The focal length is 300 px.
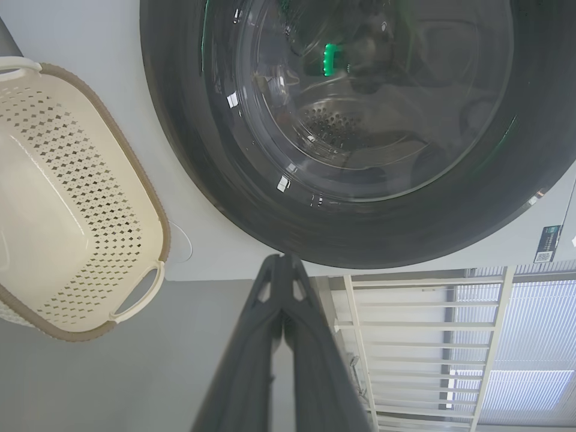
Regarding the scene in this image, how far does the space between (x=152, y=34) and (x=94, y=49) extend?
4.53 inches

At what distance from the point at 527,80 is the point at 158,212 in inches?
18.98

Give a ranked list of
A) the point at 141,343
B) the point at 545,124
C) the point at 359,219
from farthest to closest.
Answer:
the point at 141,343 > the point at 359,219 > the point at 545,124

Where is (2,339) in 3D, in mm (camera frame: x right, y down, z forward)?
(-345, 149, 339)

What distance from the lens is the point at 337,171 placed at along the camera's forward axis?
1.298 ft

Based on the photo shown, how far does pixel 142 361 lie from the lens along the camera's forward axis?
53.2 cm

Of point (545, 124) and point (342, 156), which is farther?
point (342, 156)

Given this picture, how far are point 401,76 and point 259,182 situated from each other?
21.0 centimetres

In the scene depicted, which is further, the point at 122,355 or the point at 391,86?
the point at 122,355

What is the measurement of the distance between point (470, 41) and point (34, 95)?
0.475 meters

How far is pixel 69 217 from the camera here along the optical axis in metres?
0.449

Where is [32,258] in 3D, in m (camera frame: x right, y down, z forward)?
(-0.353, 0.060, 0.394)

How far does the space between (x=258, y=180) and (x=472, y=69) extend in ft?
0.882

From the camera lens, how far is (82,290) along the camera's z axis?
0.413 meters

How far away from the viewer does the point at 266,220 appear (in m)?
0.397

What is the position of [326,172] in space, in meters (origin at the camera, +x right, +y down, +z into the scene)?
(0.053, -0.060, 0.402)

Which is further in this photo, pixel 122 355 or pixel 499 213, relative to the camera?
pixel 122 355

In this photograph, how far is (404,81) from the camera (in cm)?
32.2

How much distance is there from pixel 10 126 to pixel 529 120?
60.1 centimetres

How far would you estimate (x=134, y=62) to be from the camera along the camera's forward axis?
1.149 ft

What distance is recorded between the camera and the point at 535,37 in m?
0.244

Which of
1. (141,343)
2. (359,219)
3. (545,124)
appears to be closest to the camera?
(545,124)

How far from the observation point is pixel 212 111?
33.5 centimetres
